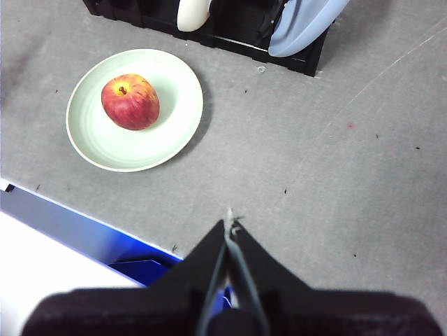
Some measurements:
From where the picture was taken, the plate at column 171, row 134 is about 455 mm away.
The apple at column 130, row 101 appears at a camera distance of 403 mm.
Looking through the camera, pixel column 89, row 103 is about 473 mm away.
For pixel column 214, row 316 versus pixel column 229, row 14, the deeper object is pixel column 229, row 14.
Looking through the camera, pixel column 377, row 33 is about 487 mm away.
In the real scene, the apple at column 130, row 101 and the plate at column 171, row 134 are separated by 75 mm, point to point.
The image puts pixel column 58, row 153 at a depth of 463 mm.
